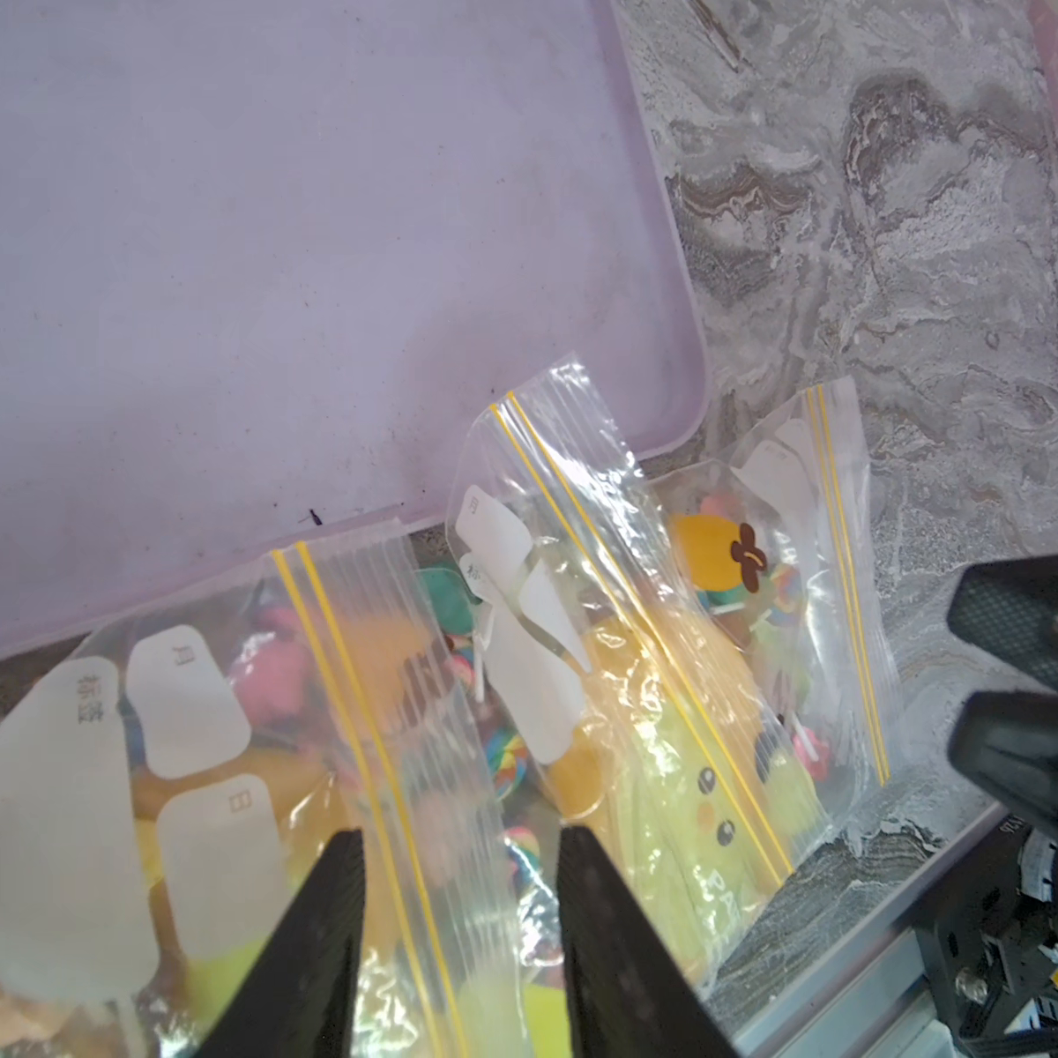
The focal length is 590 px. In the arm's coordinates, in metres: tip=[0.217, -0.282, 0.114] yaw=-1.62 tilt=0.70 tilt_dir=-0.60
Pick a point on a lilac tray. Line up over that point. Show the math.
Lilac tray: pixel (85, 288)
Where the gripper would land: (335, 727)
Error right in the picture ≈ -0.075 m
Error up in the picture ≈ 0.120 m
Picture right, in the arm's axes = (cos(yaw), sin(yaw)) = (cos(-1.62), sin(-1.62)) = (-0.049, -0.999)
Picture up, in the arm's axes = (-sin(yaw), cos(yaw)) = (0.999, -0.049)
Move = error right × picture right + error up × picture up = -0.075 × (-0.049, -0.999) + 0.120 × (0.999, -0.049) = (0.124, 0.069) m
Target = tip + move = (0.217, -0.282) + (0.124, 0.069) = (0.341, -0.213) m
Length of the move = √(0.124² + 0.069²) = 0.142 m
Lined up before the move (within 0.02 m)? 0.142 ≥ 0.02, so no
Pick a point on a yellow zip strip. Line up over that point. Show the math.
Yellow zip strip: pixel (385, 850)
Where the gripper would land: (335, 727)
Error right in the picture ≈ -0.004 m
Error up in the picture ≈ -0.010 m
Picture right, in the arm's axes = (cos(yaw), sin(yaw)) = (cos(-1.62), sin(-1.62)) = (-0.049, -0.999)
Picture up, in the arm's axes = (-sin(yaw), cos(yaw)) = (0.999, -0.049)
Move = error right × picture right + error up × picture up = -0.004 × (-0.049, -0.999) + (-0.010) × (0.999, -0.049) = (-0.010, 0.004) m
Target = tip + move = (0.217, -0.282) + (-0.010, 0.004) = (0.207, -0.278) m
Length of the move = √((-0.010)² + 0.004²) = 0.011 m
Lined up before the move (within 0.02 m)? 0.011 < 0.02, so yes
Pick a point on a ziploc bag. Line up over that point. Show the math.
Ziploc bag: pixel (632, 696)
Where the gripper would land: (335, 727)
Error right in the picture ≈ 0.077 m
Error up in the picture ≈ 0.011 m
Picture right, in the arm's axes = (cos(yaw), sin(yaw)) = (cos(-1.62), sin(-1.62)) = (-0.049, -0.999)
Picture up, in the arm's axes = (-sin(yaw), cos(yaw)) = (0.999, -0.049)
Move = error right × picture right + error up × picture up = 0.077 × (-0.049, -0.999) + 0.011 × (0.999, -0.049) = (0.007, -0.077) m
Target = tip + move = (0.217, -0.282) + (0.007, -0.077) = (0.224, -0.359) m
Length of the move = √(0.007² + (-0.077)²) = 0.077 m
Lined up before the move (within 0.02 m)? 0.077 ≥ 0.02, so no
